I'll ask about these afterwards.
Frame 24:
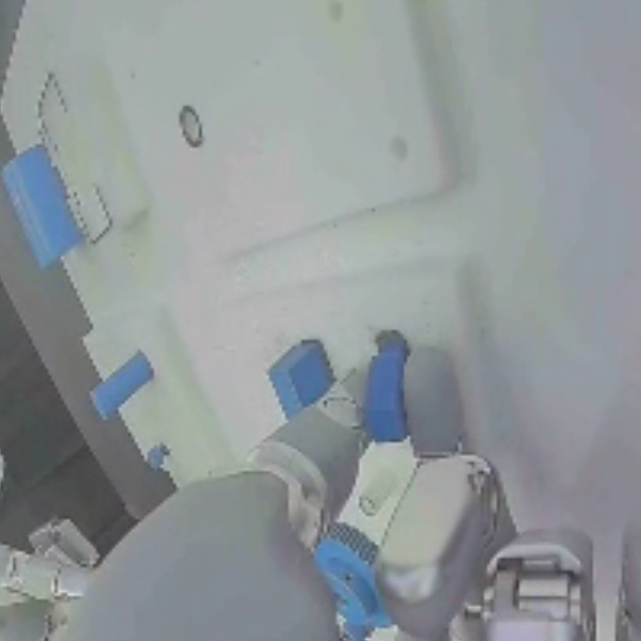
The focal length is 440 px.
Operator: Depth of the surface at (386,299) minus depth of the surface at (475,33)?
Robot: about 0.040 m
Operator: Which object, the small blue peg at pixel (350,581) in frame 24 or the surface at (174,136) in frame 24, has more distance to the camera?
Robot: the small blue peg at pixel (350,581) in frame 24
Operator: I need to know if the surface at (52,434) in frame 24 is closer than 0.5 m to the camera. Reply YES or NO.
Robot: NO
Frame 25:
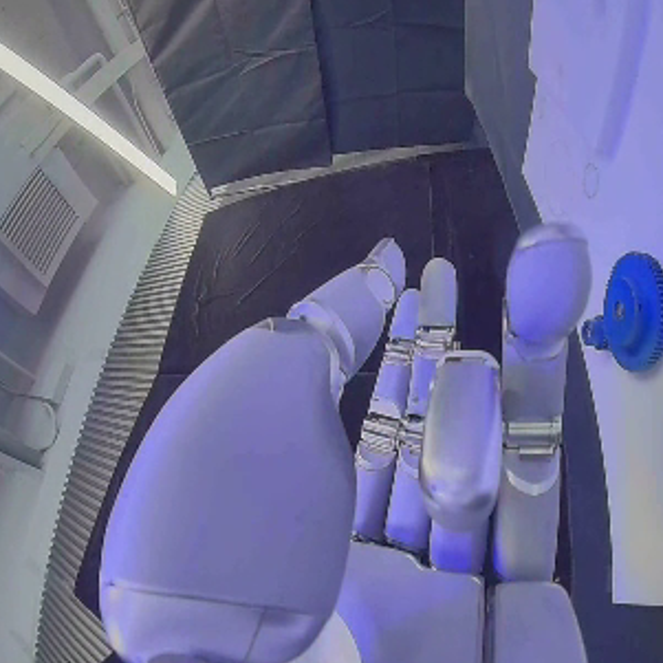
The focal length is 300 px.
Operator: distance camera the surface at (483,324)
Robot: about 0.736 m
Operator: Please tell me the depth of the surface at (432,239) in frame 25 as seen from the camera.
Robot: about 0.913 m
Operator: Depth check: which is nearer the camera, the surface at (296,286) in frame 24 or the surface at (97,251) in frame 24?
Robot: the surface at (296,286) in frame 24
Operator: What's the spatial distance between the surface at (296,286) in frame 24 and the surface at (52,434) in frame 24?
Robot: about 1.118 m
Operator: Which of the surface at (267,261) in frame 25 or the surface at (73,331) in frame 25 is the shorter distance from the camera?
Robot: the surface at (267,261) in frame 25
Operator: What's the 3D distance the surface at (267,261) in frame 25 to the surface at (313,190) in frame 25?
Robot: about 0.332 m
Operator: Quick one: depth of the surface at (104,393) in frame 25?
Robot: about 1.050 m
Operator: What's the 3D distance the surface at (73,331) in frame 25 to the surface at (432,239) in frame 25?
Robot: about 1.795 m
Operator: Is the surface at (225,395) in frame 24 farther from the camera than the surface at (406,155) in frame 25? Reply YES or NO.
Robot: NO
